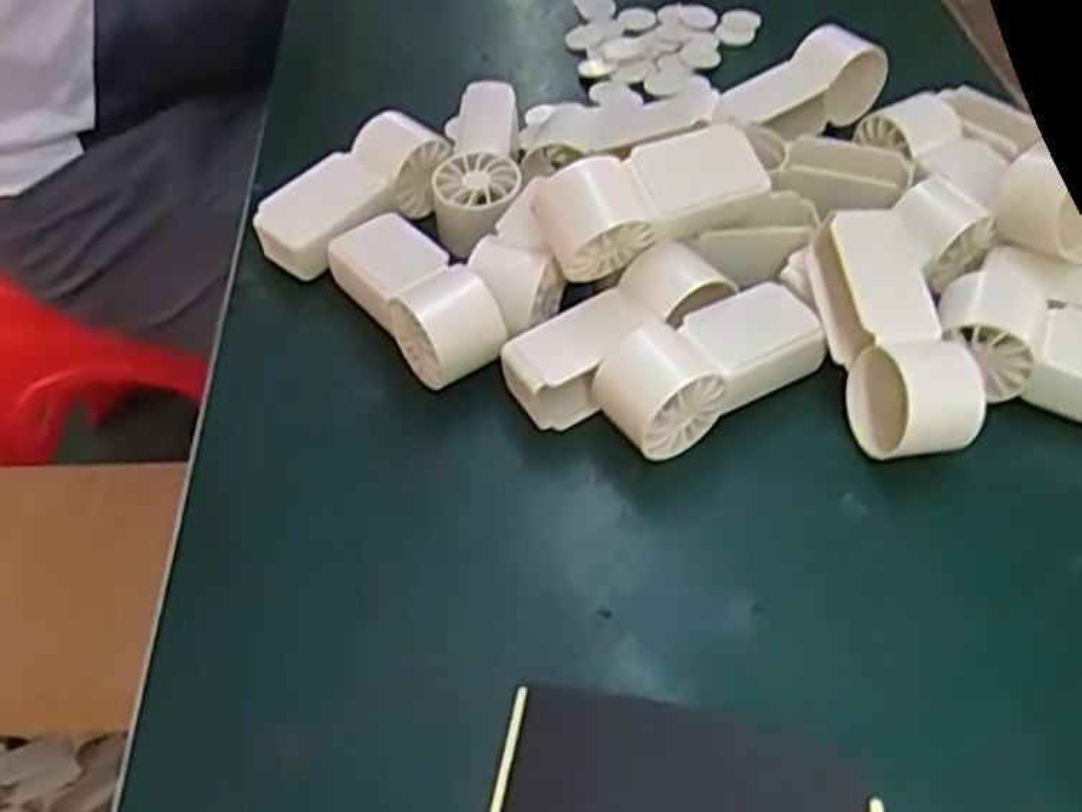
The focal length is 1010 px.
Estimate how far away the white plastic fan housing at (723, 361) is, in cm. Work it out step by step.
Edge pixels: (613, 423), (806, 304)
True size ≈ 8.7 cm
Size in pixels = sqrt((806 - 613)^2 + (423 - 304)^2) = 227 px
Distance from the camera = focal length * true size / size in pixels = 1010 * 8.7 / 227 = 38.7 cm
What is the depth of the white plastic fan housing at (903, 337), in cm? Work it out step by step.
Edge pixels: (861, 210), (931, 454)
True size ≈ 9.5 cm
Size in pixels = sqrt((931 - 861)^2 + (454 - 210)^2) = 254 px
Distance from the camera = focal length * true size / size in pixels = 1010 * 9.5 / 254 = 37.8 cm
